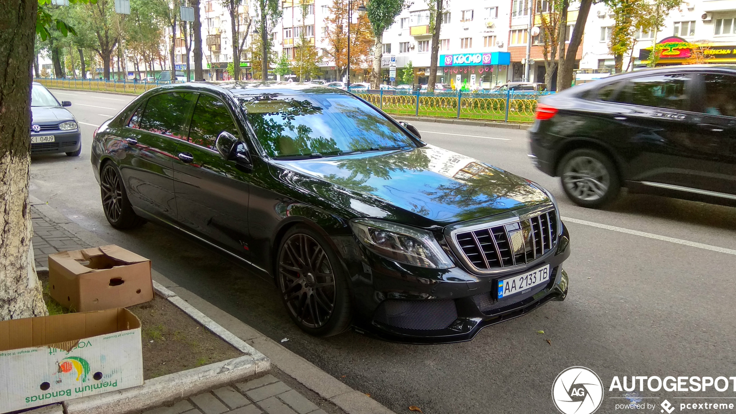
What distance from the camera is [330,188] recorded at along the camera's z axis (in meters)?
3.72

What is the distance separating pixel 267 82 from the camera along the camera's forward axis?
5.40m

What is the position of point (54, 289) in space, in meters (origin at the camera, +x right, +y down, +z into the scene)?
(-2.06, 0.54, 3.96)

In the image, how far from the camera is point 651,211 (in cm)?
720

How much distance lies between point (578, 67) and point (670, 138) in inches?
2144

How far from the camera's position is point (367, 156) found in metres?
4.48

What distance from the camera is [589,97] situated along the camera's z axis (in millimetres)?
7330

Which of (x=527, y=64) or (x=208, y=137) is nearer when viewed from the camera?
(x=208, y=137)

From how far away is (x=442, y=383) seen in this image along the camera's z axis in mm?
3408

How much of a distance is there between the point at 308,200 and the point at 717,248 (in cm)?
421

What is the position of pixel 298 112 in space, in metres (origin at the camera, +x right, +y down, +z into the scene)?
(-0.55, -0.75, 4.75)

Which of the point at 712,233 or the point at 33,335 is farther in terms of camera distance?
the point at 712,233

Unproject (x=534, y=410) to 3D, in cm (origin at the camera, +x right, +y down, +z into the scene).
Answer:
(86, 106, 313)

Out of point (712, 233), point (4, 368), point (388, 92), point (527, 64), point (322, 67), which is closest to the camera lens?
point (4, 368)

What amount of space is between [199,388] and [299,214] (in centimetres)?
121

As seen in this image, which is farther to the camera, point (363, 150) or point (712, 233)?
point (712, 233)

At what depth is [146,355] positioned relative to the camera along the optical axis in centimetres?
333

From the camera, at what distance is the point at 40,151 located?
1157 centimetres

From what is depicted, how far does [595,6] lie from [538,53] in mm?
7113

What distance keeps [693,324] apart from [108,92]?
51738mm

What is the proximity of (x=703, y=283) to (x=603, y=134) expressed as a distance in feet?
8.76

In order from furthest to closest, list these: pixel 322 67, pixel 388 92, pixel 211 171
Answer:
pixel 322 67 > pixel 388 92 > pixel 211 171

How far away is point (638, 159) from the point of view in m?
6.79
